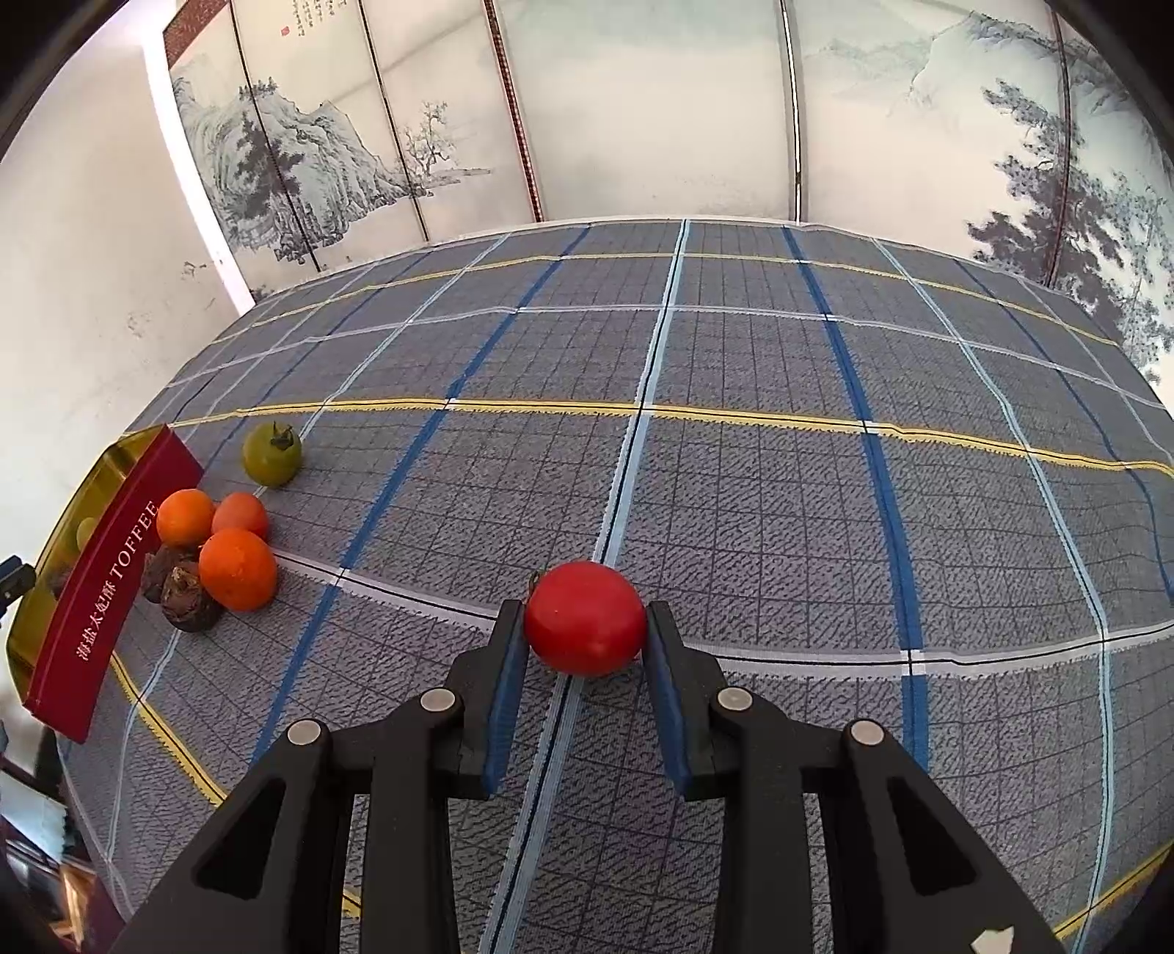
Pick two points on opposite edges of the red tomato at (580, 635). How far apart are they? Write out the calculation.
Physical span ≈ 2.9 cm
Edge pixels: (568, 673), (604, 566)
Span in the image = sqrt((604 - 568)^2 + (673 - 566)^2) = 113 px
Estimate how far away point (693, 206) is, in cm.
68.0
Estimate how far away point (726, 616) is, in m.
0.131
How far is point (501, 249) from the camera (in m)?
0.422
